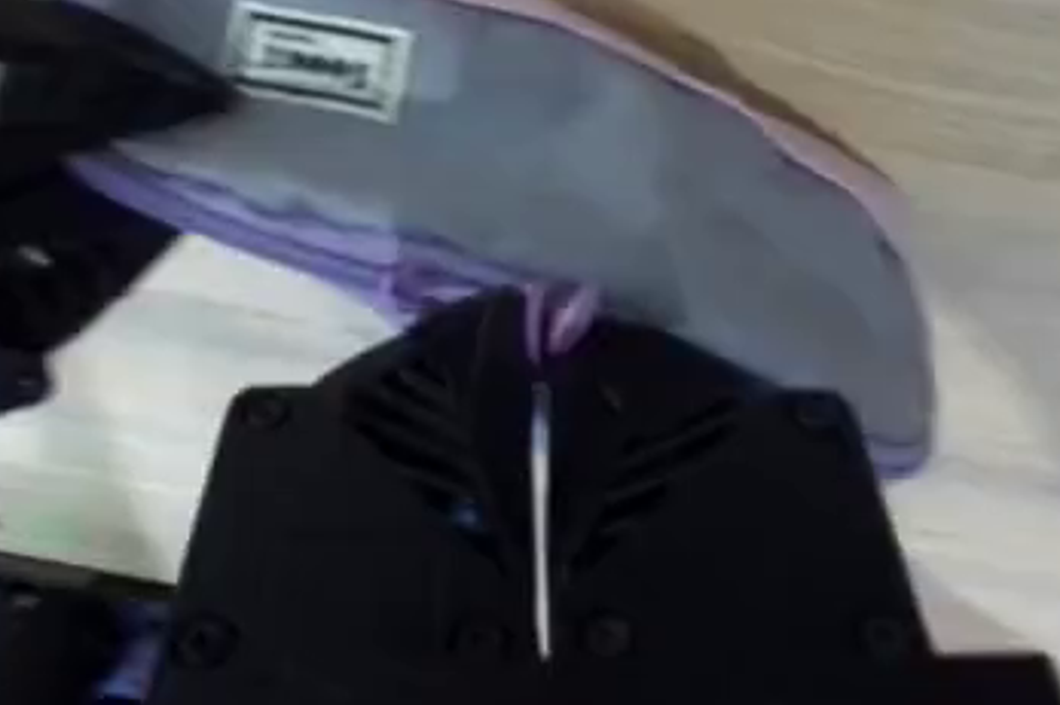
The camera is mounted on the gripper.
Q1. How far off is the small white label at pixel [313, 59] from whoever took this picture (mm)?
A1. Around 239 mm.

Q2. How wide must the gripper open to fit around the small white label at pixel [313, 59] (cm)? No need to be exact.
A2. Around 2 cm.

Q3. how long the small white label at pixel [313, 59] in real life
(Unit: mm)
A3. Around 38 mm.

